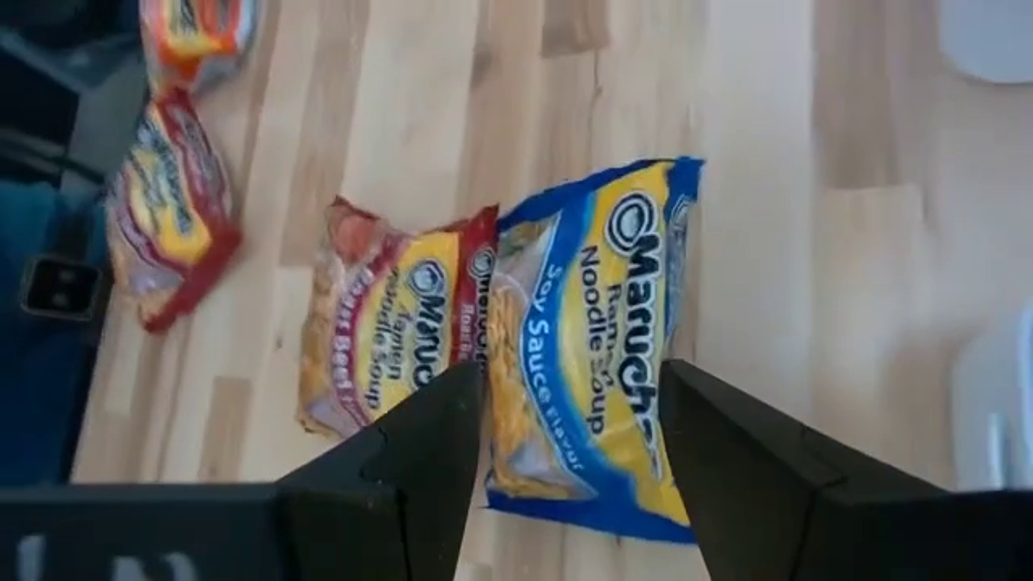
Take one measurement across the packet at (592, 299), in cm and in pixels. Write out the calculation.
Real size ≈ 13.8 cm
Edges: (587, 524), (596, 174)
Size in pixels = √((596 − 587)² + (524 − 174)²) = 350 px
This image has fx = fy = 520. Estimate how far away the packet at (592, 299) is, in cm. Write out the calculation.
Depth = focal length × real size ÷ size in pixels = 520 × 13.8 ÷ 350 = 20.5 cm
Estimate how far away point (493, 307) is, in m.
0.233
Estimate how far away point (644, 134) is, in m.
0.254
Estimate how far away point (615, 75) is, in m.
0.266
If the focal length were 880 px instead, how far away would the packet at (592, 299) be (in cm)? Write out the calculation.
Depth = focal length × real size ÷ size in pixels = 880 × 13.8 ÷ 350 = 34.7 cm
